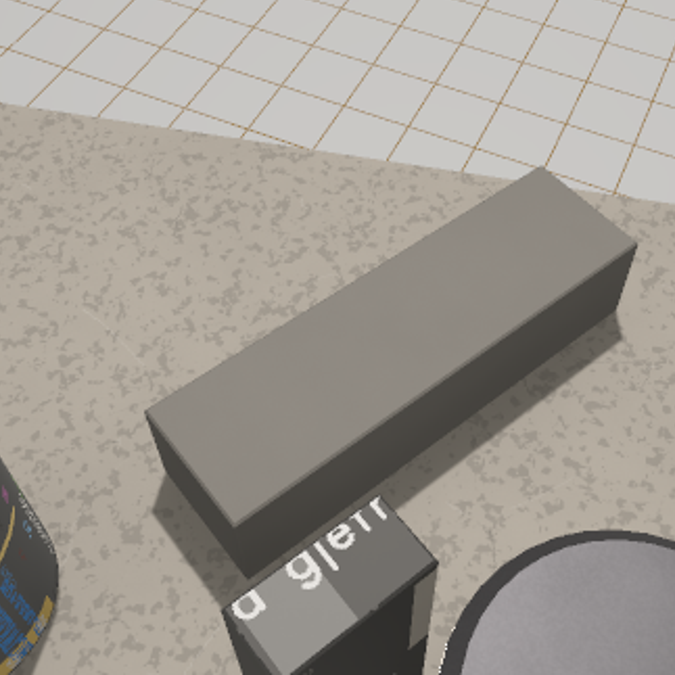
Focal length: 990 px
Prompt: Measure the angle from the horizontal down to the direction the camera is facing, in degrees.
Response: about 55 degrees

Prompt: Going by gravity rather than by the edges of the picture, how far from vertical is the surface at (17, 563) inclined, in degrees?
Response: about 0 degrees

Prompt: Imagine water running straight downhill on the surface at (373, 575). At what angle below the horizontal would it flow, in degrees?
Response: about 0 degrees

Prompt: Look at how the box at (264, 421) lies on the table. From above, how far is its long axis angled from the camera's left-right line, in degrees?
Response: about 37 degrees

